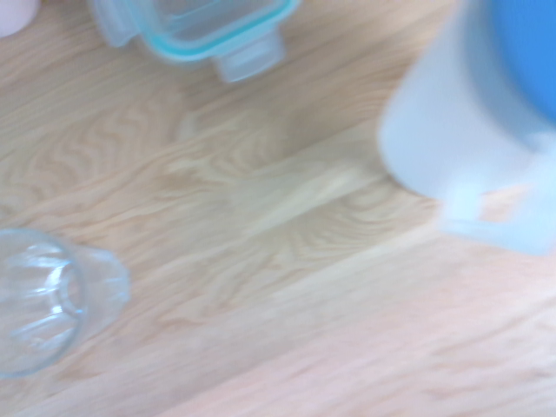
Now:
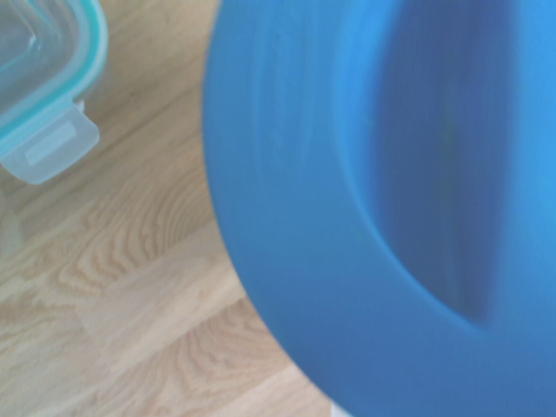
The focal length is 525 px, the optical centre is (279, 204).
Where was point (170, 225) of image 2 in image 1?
[301, 136]
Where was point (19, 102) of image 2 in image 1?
[237, 21]
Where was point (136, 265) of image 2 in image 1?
[272, 160]
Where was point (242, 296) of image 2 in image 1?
[347, 192]
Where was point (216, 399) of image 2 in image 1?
[318, 264]
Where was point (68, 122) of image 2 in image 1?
[264, 41]
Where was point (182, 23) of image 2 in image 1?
out of view
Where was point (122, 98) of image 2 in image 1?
[279, 41]
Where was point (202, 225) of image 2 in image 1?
[324, 139]
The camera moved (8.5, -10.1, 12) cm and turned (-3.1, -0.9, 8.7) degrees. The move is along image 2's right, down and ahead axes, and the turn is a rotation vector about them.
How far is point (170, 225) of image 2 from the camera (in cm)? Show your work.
Same point in image 1: (301, 136)
Lens distortion: small
Corrected for the turn = (301, 136) rotated by (3.1, 0.9, -8.7) degrees = (297, 104)
Disparity in x = 297 − 170 = 127 px
Pixels from centre = 297 − 279 = 18 px
Depth = (focal length × move right − pixels from centre × move ahead) / disparity = (525 × 8.5 − 18 × 12) / 127 = (4462.5 − 216) / 127 = 4246.5 / 127 = 33.4 cm
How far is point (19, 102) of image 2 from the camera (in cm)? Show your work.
Same point in image 1: (237, 21)
Lens distortion: small
Corrected for the turn = (237, 21) rotated by (3.1, 0.9, -8.7) degrees = (215, -3)
Disparity in x = 215 − 19 = 196 px
Pixels from centre = 215 − 279 = -64 px
Depth = (focal length × move right − pixels from centre × move ahead) / disparity = (525 × 8.5 − (-64) × 12) / 196 = (4462.5 − (-768)) / 196 = 5230.5 / 196 = 26.7 cm
